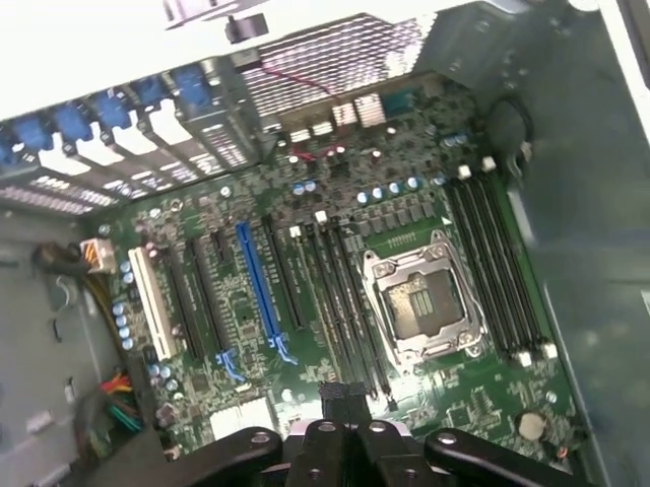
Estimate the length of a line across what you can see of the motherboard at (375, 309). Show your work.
Physical size ≈ 30.4 cm
Edge pixels: (151, 384), (526, 260)
Size in the image = sqrt((526 - 151)^2 + (384 - 260)^2) = 395 px
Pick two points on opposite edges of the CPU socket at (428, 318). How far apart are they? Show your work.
Physical size ≈ 8.1 cm
Edge pixels: (407, 253), (441, 354)
Size in the image = sqrt((441 - 407)^2 + (354 - 253)^2) = 107 px
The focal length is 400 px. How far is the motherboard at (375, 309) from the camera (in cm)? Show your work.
Distance from the camera = focal length * physical size / size in the image = 400 * 30.4 / 395 = 30.8 cm
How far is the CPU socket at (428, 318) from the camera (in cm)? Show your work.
Distance from the camera = focal length * physical size / size in the image = 400 * 8.1 / 107 = 30.3 cm
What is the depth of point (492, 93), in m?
0.286
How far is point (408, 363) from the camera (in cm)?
30.5
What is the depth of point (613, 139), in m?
0.189
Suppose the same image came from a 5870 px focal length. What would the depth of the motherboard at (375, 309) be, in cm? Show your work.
Distance from the camera = focal length * physical size / size in the image = 5870 * 30.4 / 395 = 451.8 cm
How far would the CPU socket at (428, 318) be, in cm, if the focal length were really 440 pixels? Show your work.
Distance from the camera = focal length * physical size / size in the image = 440 * 8.1 / 107 = 33.3 cm
